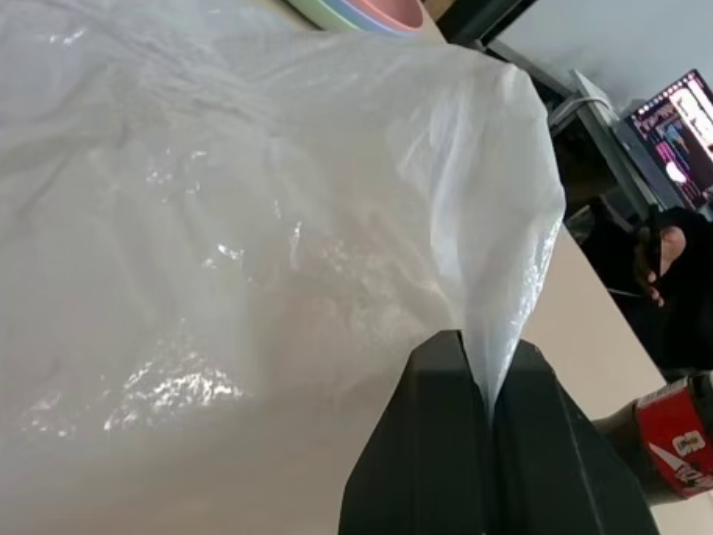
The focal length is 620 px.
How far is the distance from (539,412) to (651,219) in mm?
969

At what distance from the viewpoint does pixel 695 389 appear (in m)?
0.31

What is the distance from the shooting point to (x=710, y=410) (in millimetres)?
295

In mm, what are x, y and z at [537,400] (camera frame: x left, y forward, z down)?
(-21, 69, 15)

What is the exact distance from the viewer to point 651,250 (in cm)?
90.7

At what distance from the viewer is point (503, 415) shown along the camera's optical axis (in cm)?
6.7

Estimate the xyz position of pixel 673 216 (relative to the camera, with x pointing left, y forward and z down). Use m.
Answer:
(-0.509, 0.958, -0.084)

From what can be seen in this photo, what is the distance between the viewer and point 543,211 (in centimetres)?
9.3

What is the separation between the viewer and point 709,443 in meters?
0.29

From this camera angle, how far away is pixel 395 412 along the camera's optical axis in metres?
0.07

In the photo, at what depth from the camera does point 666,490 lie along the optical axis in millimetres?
317

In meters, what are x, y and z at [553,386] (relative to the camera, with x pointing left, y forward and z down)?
(-0.023, 0.071, 0.014)

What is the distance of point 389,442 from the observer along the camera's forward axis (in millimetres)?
67
